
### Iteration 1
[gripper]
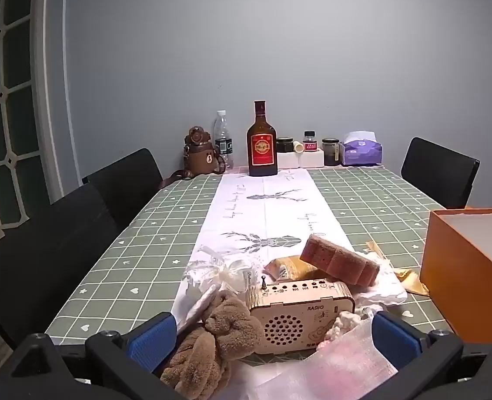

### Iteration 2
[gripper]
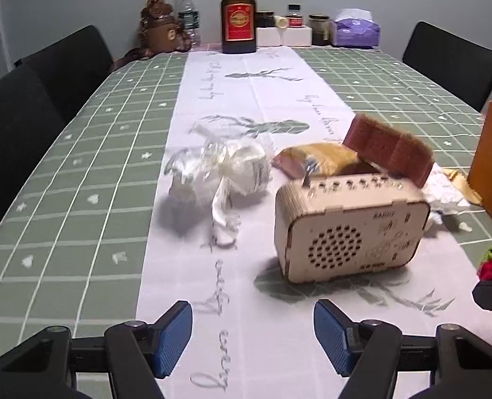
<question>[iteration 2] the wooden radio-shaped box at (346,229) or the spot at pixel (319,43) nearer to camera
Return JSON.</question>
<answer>{"estimate": "wooden radio-shaped box at (346,229)"}</answer>
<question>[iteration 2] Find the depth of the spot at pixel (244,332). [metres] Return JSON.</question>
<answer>{"estimate_m": 0.241}</answer>

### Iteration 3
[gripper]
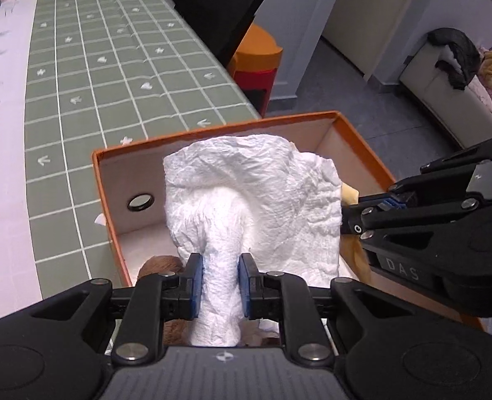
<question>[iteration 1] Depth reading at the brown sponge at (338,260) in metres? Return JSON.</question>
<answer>{"estimate_m": 0.342}</answer>
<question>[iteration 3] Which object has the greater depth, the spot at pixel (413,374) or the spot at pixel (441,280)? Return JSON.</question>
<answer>{"estimate": "spot at pixel (441,280)"}</answer>
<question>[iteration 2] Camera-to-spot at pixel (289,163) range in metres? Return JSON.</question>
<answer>{"estimate_m": 0.398}</answer>
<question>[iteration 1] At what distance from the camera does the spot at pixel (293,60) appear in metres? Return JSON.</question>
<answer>{"estimate_m": 1.144}</answer>
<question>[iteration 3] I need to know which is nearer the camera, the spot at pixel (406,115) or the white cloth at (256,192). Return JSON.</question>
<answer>{"estimate": "white cloth at (256,192)"}</answer>
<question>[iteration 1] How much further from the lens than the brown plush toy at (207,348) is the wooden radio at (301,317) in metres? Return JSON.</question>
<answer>{"estimate_m": 0.060}</answer>
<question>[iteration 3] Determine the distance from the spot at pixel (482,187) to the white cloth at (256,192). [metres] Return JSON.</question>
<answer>{"estimate_m": 0.117}</answer>
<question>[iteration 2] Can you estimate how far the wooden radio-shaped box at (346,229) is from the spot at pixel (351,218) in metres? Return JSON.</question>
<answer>{"estimate_m": 0.010}</answer>
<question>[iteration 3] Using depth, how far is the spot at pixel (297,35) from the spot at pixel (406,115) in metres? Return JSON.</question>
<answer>{"estimate_m": 1.317}</answer>
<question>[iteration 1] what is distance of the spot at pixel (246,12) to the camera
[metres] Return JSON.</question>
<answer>{"estimate_m": 1.090}</answer>
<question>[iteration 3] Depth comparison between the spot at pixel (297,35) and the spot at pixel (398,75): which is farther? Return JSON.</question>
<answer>{"estimate": "spot at pixel (398,75)"}</answer>
